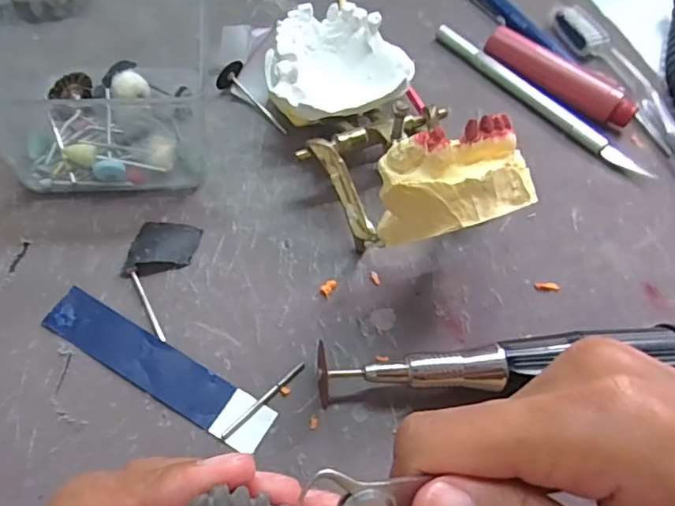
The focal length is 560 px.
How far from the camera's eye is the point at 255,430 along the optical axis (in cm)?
21.0

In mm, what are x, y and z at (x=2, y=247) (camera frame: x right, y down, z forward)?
(-150, -2, 237)

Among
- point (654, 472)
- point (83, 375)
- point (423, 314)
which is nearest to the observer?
point (654, 472)

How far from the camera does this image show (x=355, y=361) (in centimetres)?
23.1

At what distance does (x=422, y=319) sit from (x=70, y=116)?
19.0cm

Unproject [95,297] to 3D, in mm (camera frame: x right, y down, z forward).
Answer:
(-104, 19, 229)

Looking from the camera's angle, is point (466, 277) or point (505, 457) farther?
point (466, 277)

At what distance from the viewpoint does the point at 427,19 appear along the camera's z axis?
35.8cm

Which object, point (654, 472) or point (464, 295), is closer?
point (654, 472)

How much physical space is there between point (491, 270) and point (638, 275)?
6.9 cm

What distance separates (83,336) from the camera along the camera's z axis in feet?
0.72

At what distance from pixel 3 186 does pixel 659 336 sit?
293 mm

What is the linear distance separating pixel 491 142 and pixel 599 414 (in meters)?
0.10

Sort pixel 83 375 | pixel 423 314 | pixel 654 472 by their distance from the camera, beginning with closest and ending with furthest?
pixel 654 472 < pixel 83 375 < pixel 423 314

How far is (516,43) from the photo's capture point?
330mm

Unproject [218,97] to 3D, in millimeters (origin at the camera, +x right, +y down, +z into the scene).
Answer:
(-64, -83, 302)

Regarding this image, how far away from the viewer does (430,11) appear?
14.26 inches

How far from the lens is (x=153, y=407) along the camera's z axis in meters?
0.21

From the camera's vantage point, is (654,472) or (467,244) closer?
(654,472)

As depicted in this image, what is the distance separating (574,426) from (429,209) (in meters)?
0.10

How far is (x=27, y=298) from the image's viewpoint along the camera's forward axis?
0.738ft

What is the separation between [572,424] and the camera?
0.406 feet

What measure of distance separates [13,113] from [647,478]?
270mm
